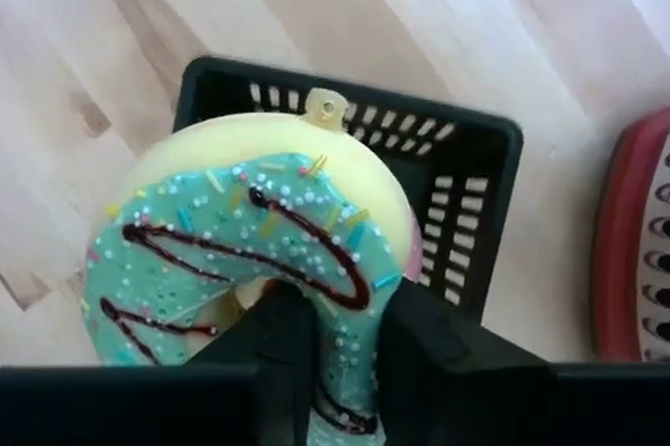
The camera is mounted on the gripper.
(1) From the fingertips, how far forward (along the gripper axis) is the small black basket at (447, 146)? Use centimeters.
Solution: I'd say 6.7 centimeters.
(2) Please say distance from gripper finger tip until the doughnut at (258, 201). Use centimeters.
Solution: I estimate 4.3 centimeters.
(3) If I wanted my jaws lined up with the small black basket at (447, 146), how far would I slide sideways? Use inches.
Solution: Looks like 1.8 inches to the right.
